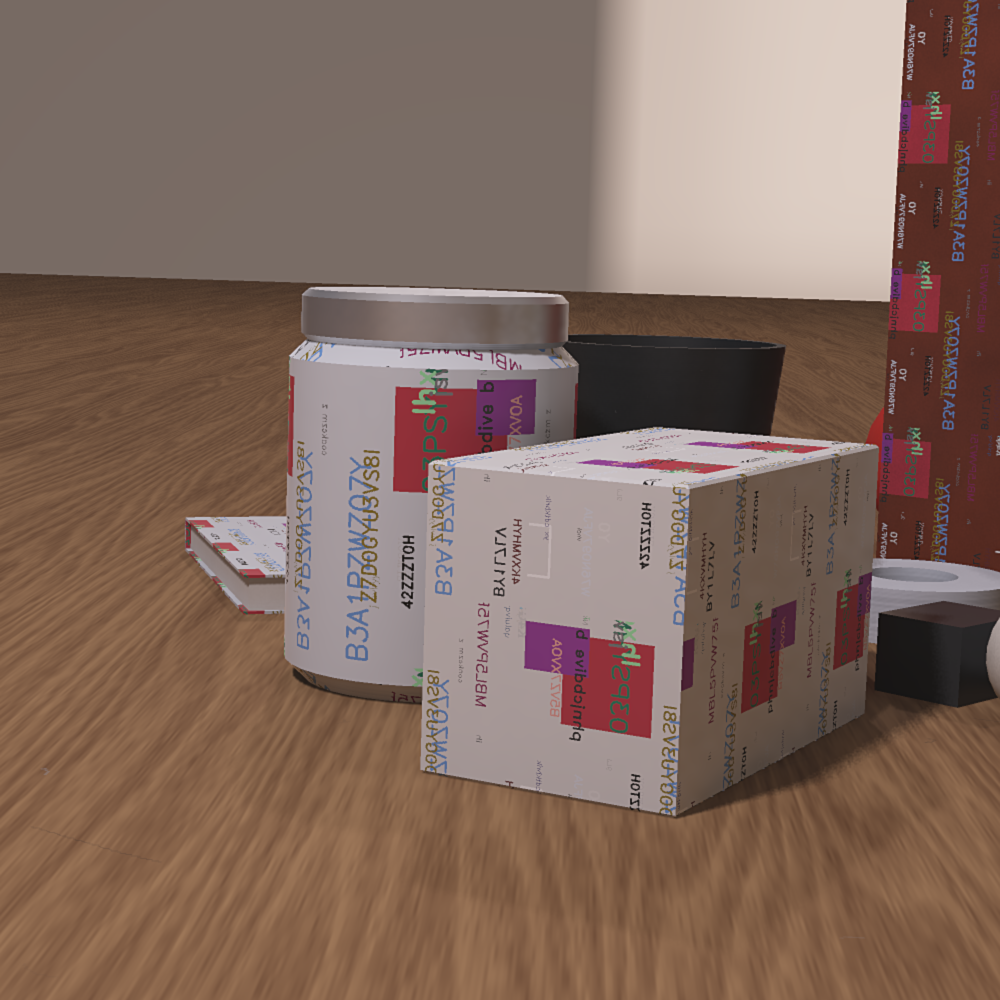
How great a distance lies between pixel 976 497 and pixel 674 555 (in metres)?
0.380

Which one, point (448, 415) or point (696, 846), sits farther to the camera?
point (448, 415)

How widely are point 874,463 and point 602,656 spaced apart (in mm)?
132

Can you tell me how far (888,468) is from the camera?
2.768ft

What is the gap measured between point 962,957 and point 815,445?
206 mm

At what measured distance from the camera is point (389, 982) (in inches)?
14.41

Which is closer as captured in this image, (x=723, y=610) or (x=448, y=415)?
(x=723, y=610)

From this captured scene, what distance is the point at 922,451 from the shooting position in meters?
0.833

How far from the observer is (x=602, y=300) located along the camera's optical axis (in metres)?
4.515

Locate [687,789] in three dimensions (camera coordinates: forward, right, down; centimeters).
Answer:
(48.0, 4.4, 6.8)

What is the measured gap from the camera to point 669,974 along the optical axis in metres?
0.374

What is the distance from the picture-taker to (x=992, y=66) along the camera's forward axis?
800 millimetres

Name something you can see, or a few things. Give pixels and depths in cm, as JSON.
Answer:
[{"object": "block", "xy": [935, 653], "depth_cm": 60.4}]

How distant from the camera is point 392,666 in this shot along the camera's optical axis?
579 millimetres

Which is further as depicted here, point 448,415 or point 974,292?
point 974,292

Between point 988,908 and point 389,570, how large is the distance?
0.702 ft

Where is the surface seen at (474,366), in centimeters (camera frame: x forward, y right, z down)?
(57.0, -0.7, -3.7)

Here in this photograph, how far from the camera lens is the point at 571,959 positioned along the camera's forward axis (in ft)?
1.249
